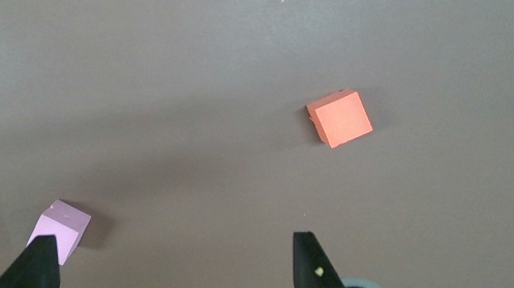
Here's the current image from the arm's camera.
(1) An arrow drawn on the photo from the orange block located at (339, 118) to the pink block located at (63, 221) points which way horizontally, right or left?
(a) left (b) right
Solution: (a)
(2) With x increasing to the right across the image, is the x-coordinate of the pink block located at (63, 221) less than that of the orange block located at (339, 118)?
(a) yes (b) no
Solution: (a)
